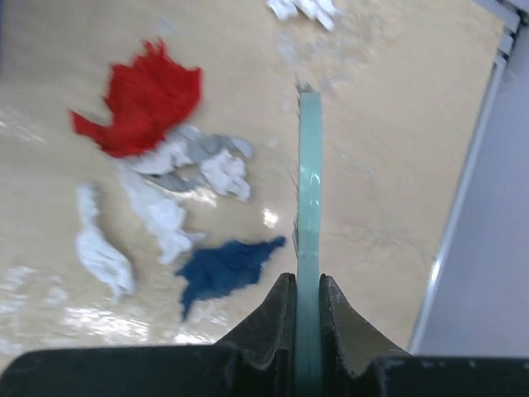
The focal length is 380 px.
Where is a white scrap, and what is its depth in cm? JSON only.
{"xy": [103, 260], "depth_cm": 31.3}
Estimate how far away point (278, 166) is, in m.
0.367
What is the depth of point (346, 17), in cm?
37.9
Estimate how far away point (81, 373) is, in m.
0.033
